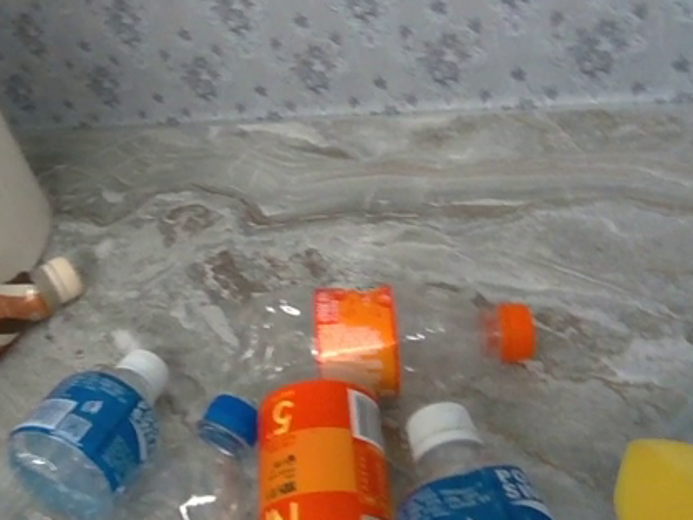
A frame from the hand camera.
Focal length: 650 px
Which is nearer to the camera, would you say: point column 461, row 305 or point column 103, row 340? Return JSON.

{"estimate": "point column 461, row 305"}

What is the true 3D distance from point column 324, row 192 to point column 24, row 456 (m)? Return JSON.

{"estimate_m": 0.282}

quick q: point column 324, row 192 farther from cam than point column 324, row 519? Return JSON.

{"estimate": true}

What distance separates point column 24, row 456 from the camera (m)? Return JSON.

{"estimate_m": 0.297}

